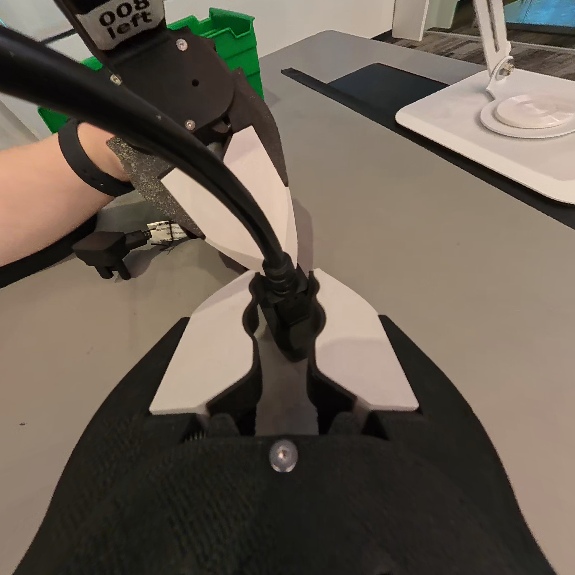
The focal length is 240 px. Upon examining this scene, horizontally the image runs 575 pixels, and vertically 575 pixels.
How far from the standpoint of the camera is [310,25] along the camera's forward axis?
7.354 feet

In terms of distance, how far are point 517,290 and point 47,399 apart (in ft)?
1.134

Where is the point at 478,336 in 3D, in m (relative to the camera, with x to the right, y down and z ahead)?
(0.118, 0.030, 0.149)

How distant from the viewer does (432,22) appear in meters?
2.435

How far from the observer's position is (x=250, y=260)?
0.490 ft

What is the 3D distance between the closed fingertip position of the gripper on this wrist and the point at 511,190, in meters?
0.213

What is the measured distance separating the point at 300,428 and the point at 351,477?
10.5 cm

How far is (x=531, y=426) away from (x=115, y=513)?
17.5cm

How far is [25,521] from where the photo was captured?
5.63 inches

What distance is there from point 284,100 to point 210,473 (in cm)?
49.4

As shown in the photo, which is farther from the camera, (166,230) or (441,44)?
(441,44)

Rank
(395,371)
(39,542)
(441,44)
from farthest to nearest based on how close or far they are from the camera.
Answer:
(441,44), (395,371), (39,542)

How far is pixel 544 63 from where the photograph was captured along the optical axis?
1668 millimetres

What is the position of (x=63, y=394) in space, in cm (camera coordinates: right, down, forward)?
(-17.1, 8.2, 18.4)

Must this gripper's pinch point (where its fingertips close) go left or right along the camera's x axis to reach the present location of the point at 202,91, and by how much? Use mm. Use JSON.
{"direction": "left", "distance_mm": 47}

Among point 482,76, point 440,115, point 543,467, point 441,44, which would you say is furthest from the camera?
point 441,44

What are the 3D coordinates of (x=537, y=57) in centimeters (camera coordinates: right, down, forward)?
(178.6, -164.5, 172.6)

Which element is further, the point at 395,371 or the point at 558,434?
the point at 558,434

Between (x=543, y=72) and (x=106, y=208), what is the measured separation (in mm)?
2688

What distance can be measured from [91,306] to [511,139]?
433 millimetres

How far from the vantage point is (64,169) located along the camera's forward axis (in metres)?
0.218

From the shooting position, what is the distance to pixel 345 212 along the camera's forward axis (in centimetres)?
23.0

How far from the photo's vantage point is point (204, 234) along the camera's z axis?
14.3 centimetres

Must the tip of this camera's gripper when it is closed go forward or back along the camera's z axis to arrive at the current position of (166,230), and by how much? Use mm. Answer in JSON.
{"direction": "forward", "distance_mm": 93}

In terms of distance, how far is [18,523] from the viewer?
0.470 ft

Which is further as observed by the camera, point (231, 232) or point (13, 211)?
point (13, 211)

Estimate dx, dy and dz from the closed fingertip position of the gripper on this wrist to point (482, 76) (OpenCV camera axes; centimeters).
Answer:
(24.7, -26.0, 15.9)
